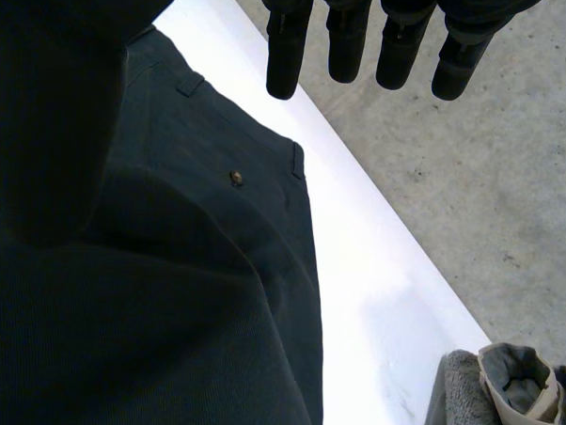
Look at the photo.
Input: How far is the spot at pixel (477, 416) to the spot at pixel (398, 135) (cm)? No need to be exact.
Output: Roughly 50 cm.
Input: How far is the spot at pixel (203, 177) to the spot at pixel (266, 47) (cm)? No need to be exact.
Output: Roughly 56 cm.
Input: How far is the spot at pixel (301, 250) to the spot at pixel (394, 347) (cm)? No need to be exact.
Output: Roughly 15 cm.
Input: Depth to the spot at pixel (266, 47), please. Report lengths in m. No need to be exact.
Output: Estimated at 0.76 m.
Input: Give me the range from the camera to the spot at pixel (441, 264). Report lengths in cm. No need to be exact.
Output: The camera is 67 cm from the spot at pixel (441, 264).
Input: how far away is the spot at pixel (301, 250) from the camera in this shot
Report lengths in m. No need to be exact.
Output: About 0.35 m.
